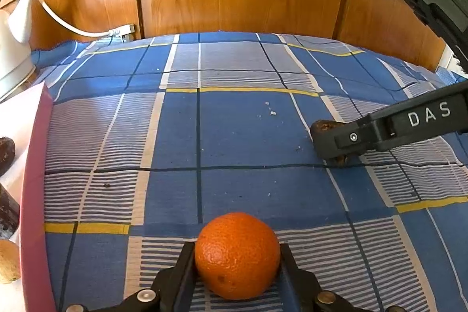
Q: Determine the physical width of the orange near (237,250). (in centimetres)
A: I'd say 3.6 centimetres.
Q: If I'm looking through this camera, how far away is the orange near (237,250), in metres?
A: Looks like 0.095 metres.
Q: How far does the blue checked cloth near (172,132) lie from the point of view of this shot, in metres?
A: That's 0.186 metres.
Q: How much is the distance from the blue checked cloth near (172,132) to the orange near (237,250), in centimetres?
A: approx 12.5 centimetres
